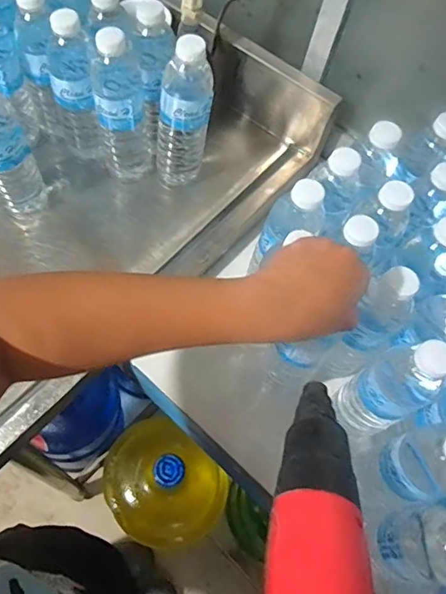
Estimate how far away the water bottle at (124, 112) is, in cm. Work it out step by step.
Opposite edges: (109, 26), (130, 180)
Real size ~ 19.4 cm
Apparent size = sqrt((130 - 109)**2 + (180 - 26)**2) = 155 px
Focal length ~ 500 px
Depth = focal length * real size / apparent size = 500 * 19.4 / 155 = 62.6 cm
